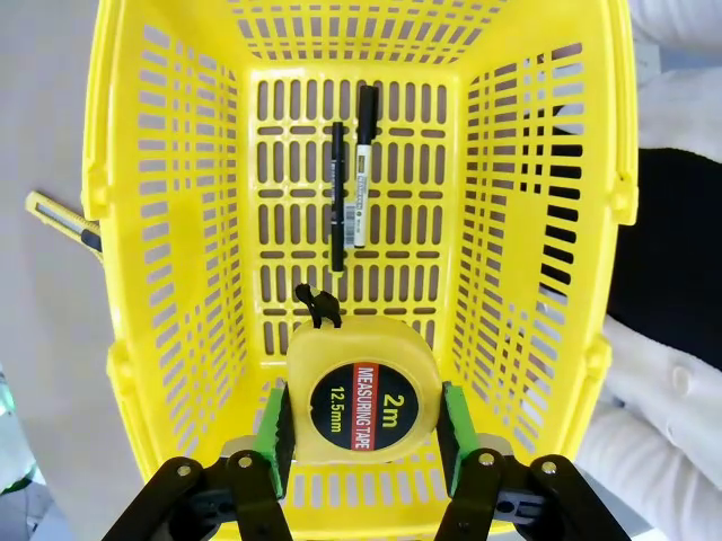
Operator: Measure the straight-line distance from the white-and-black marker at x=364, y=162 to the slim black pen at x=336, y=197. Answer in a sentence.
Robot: The vector from the white-and-black marker at x=364, y=162 to the slim black pen at x=336, y=197 has a length of 1.5 inches.
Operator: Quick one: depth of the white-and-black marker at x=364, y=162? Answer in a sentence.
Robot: The distance from the camera to the white-and-black marker at x=364, y=162 is 12.7 inches.
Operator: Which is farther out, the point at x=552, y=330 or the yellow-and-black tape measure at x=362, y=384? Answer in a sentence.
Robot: Of the point at x=552, y=330 and the yellow-and-black tape measure at x=362, y=384, the camera is farther from the point at x=552, y=330.
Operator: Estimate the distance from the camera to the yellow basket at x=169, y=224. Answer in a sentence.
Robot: The estimated depth of the yellow basket at x=169, y=224 from the camera is 8.4 inches.
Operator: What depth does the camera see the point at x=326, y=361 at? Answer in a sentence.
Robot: Measured from the camera, the point at x=326, y=361 is 4.9 inches away.
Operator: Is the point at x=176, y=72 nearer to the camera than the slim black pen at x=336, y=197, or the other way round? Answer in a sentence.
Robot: Between the slim black pen at x=336, y=197 and the point at x=176, y=72, the one more in the foreground is the point at x=176, y=72.
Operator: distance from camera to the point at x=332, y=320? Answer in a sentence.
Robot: The depth of the point at x=332, y=320 is 5.2 inches.
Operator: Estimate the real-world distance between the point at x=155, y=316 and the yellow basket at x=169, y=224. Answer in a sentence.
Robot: The real-world distance between the point at x=155, y=316 and the yellow basket at x=169, y=224 is approximately 2.1 inches.
